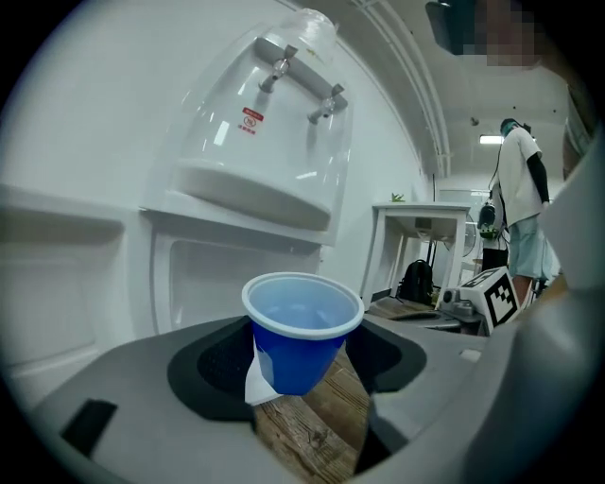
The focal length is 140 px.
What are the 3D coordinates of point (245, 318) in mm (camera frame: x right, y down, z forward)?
(-39, 54, 91)

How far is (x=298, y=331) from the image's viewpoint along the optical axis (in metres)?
0.064

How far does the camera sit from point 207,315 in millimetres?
320

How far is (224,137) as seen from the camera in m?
0.155

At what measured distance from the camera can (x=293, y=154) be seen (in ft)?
0.744

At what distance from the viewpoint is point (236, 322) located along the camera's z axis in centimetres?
8.4

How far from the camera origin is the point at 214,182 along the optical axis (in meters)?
0.124

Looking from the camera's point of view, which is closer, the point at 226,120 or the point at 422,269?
the point at 226,120

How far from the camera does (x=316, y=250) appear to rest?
0.299 meters

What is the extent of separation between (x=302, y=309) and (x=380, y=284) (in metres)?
1.348

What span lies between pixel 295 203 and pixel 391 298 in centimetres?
164.2

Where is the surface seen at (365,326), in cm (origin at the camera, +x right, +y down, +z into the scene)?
(4.0, 5.2, 7.6)

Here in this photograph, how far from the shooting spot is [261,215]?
0.559ft

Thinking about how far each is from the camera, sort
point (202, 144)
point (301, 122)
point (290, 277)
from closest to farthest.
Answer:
point (290, 277)
point (202, 144)
point (301, 122)

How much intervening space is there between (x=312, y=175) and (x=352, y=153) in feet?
2.261

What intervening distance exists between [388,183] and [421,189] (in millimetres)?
1858

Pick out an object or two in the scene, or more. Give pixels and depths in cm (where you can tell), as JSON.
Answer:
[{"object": "white water dispenser", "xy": [248, 184]}, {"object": "table", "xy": [415, 221], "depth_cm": 78.8}, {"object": "person", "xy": [523, 207]}, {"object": "cup", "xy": [300, 335], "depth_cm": 6.3}]

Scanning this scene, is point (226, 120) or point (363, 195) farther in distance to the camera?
point (363, 195)
